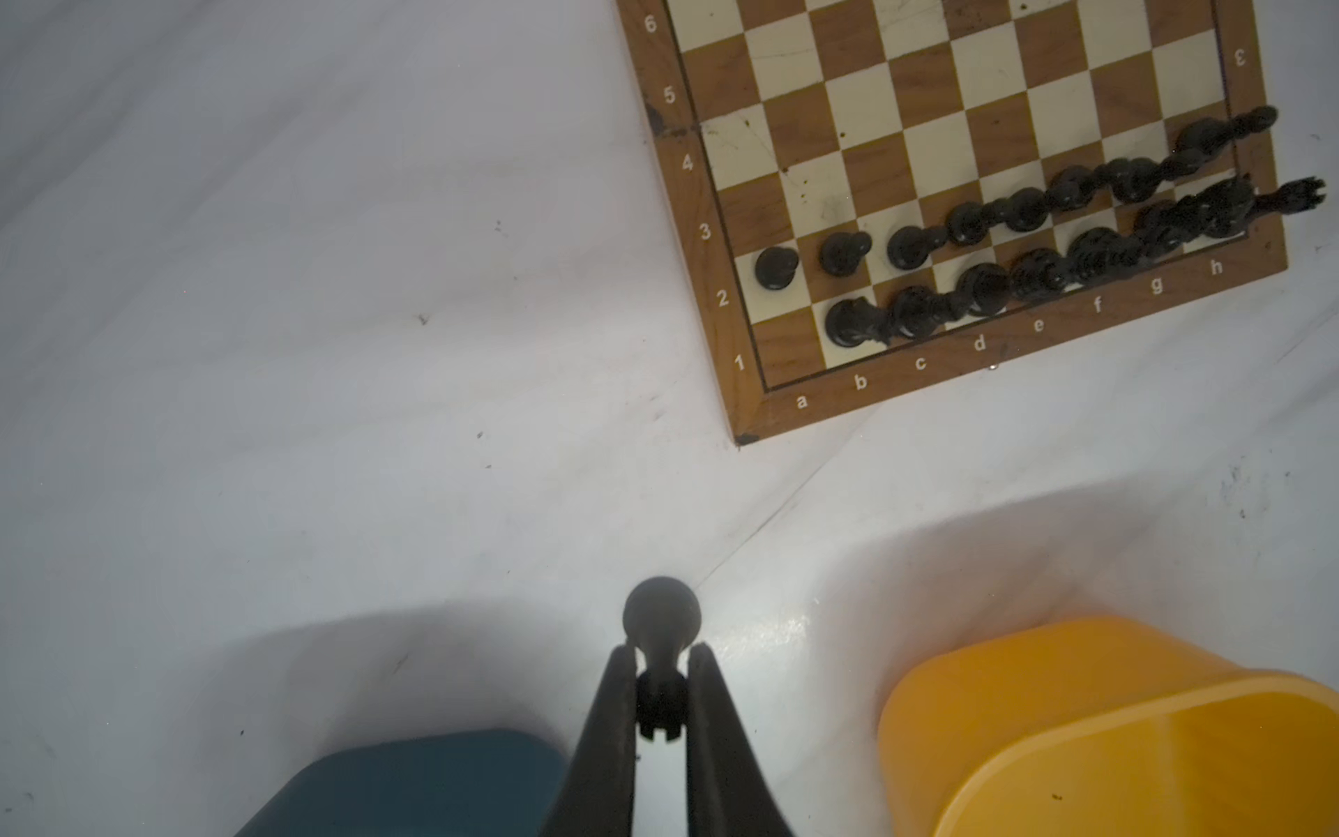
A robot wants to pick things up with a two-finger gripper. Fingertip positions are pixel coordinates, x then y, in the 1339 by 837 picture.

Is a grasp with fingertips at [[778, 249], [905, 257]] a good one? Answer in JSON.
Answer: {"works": true}

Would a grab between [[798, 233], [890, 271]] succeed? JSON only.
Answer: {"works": true}

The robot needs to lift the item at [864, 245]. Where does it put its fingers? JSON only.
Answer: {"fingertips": [[799, 259], [882, 246]]}

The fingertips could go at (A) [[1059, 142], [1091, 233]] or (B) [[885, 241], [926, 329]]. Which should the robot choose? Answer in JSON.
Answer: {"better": "A", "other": "slips"}

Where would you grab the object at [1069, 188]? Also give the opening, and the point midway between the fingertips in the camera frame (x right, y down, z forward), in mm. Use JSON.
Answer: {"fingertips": [[974, 168], [996, 269]], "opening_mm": 38, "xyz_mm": [127, -69, 186]}

